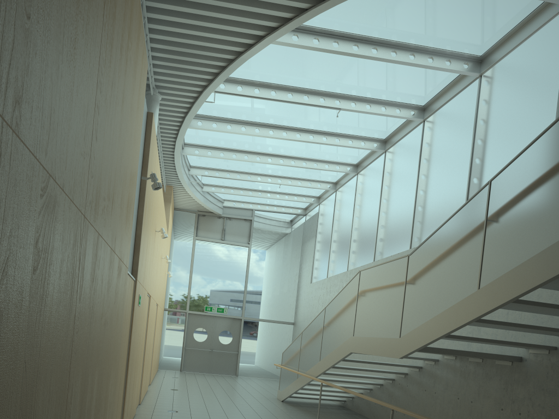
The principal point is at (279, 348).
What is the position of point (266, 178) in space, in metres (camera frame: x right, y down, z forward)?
(-0.39, -4.91, 13.38)

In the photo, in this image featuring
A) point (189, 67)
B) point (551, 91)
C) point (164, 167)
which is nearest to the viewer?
point (551, 91)

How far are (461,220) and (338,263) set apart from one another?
8.55 metres

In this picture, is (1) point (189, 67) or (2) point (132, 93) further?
(1) point (189, 67)

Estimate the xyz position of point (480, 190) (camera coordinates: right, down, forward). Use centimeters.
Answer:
(186, -146, 429)

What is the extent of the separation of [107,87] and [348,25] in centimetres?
504

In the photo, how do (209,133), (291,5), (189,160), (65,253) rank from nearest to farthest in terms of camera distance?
1. (65,253)
2. (291,5)
3. (209,133)
4. (189,160)

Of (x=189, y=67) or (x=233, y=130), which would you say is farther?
(x=233, y=130)

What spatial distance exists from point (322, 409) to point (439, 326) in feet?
19.8

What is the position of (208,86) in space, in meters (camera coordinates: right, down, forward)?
(-1.11, -4.09, 7.23)

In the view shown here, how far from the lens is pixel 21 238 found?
5.26 ft

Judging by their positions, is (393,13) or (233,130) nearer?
(393,13)

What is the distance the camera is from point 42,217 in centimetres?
182

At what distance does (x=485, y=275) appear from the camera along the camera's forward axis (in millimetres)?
4112

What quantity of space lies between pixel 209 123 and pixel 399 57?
14.0ft

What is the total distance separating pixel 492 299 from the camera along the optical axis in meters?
3.96

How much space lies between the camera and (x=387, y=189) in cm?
1023

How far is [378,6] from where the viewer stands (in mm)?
6008

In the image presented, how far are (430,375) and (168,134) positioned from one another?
6930mm

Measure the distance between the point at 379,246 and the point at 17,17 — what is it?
31.3 ft

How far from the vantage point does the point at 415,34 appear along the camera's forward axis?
21.6ft

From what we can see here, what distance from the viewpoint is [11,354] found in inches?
63.8

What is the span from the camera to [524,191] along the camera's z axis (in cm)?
373
